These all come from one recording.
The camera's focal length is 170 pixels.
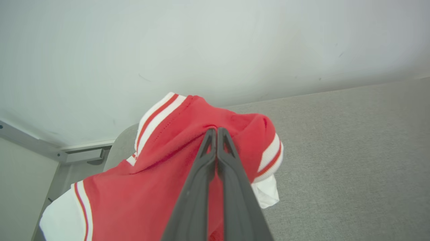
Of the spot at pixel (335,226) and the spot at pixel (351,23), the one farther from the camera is the spot at pixel (351,23).
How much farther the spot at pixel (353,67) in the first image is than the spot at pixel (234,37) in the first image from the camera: 11.2 cm.
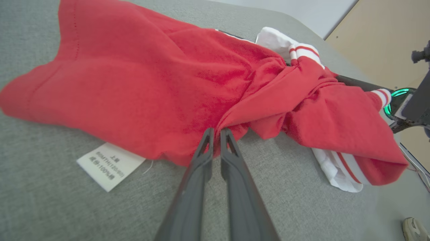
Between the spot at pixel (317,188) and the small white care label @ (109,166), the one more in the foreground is the small white care label @ (109,166).
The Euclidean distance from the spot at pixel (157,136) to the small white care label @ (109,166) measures 3.3 cm.
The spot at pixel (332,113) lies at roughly 14.0 cm from the camera.
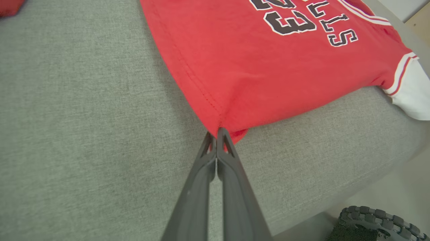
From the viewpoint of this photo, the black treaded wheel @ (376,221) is 33.2 cm away.
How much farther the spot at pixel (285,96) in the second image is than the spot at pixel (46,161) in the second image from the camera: 3.6 cm.
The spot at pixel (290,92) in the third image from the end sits 56.2 cm from the camera.
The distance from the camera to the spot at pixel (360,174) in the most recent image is 17.4 cm.
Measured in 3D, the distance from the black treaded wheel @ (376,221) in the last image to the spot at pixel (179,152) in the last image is 47.8 cm.
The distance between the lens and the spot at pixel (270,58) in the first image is 43.9 cm.
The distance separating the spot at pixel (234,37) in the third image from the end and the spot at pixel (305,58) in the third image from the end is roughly 22.0 cm.
